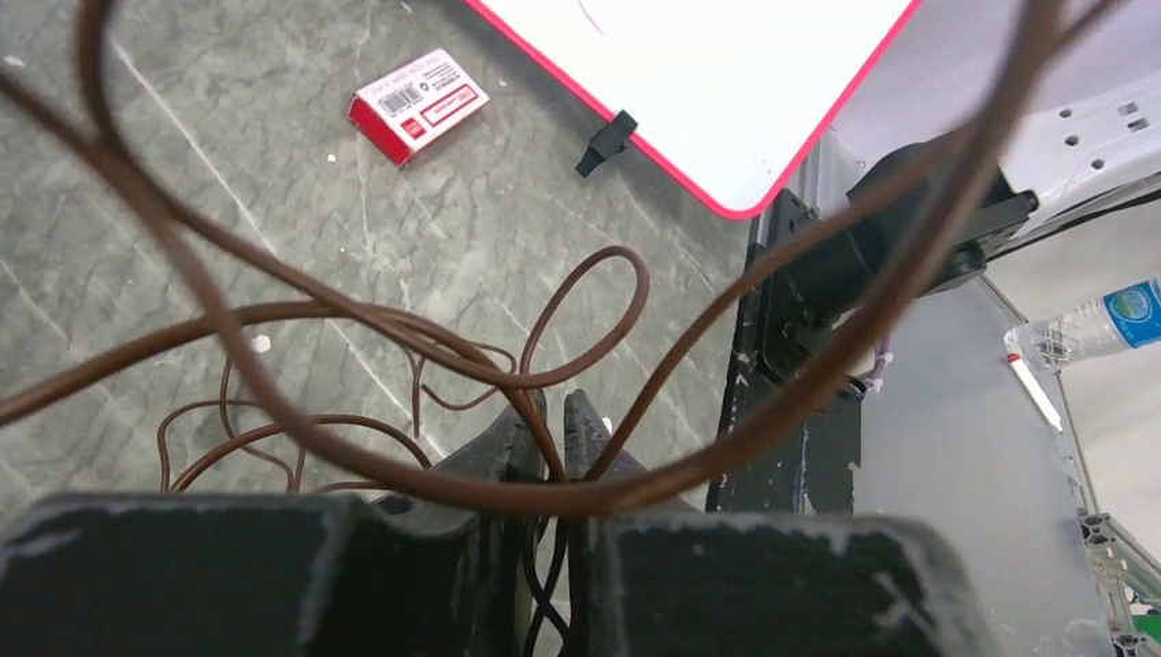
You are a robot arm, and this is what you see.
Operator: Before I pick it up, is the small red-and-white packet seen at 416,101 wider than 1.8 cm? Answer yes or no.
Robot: Yes.
